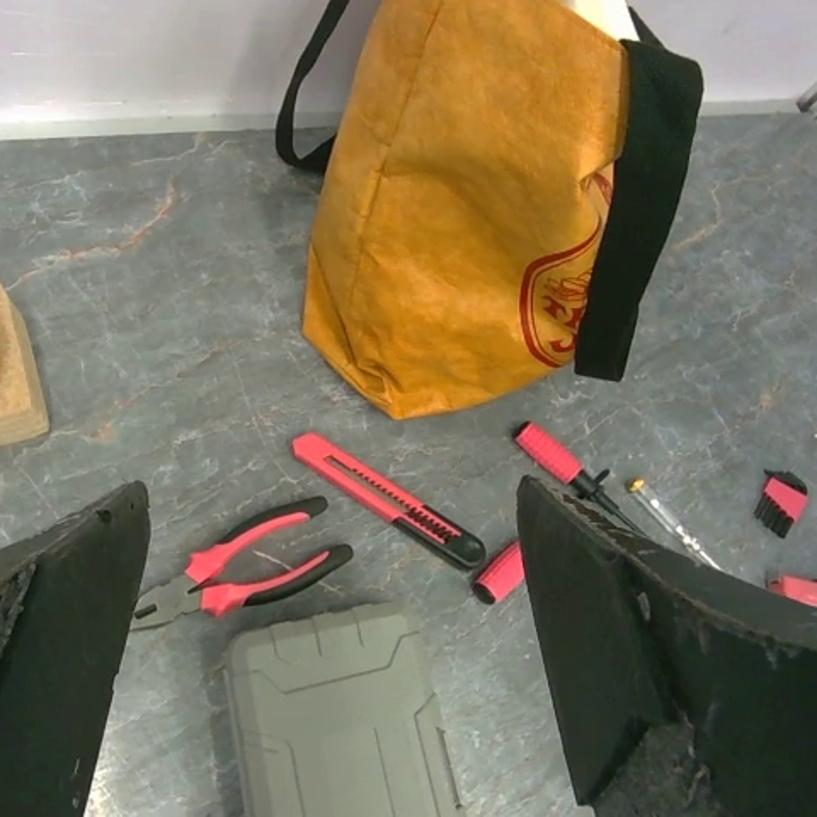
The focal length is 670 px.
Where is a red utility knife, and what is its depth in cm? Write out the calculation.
Position in the image: (392, 502)
Endpoints: (296, 439), (482, 563)
Size in pixels = sqrt((482 - 296)**2 + (563 - 439)**2) = 224 px
Real size ~ 15.9 cm
Distance from the camera = focal length * real size / size in pixels = 670 * 15.9 / 224 = 47.6 cm
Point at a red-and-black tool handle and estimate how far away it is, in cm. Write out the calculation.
Position in the image: (218, 596)
Endpoints: (201, 607), (350, 558)
Size in pixels = sqrt((350 - 201)**2 + (607 - 558)**2) = 157 px
Real size ~ 10.3 cm
Distance from the camera = focal length * real size / size in pixels = 670 * 10.3 / 157 = 44.0 cm
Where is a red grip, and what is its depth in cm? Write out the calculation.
Position in the image: (552, 455)
Endpoints: (520, 428), (574, 475)
Size in pixels = sqrt((574 - 520)**2 + (475 - 428)**2) = 72 px
Real size ~ 5.4 cm
Distance from the camera = focal length * real size / size in pixels = 670 * 5.4 / 72 = 50.3 cm
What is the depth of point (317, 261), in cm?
53.1
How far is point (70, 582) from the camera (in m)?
0.10
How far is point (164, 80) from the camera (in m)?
0.55
